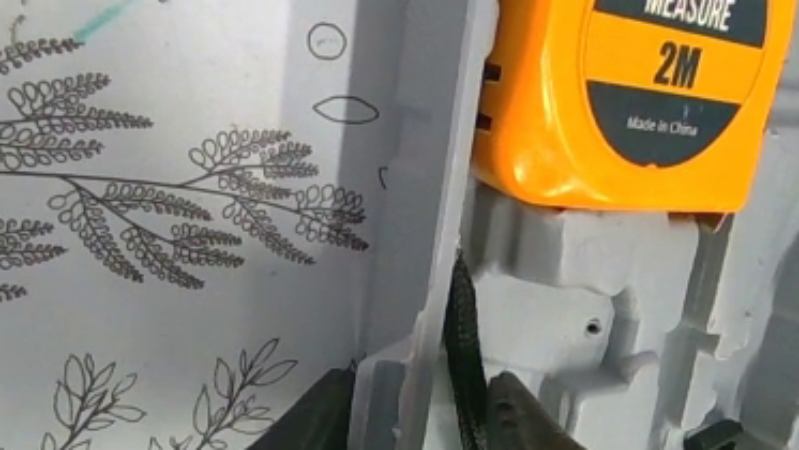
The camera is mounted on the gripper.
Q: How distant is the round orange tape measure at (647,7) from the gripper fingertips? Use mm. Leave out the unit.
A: 74
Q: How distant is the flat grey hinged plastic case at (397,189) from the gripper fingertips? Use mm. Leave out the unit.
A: 38
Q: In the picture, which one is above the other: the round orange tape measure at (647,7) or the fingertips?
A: the round orange tape measure at (647,7)
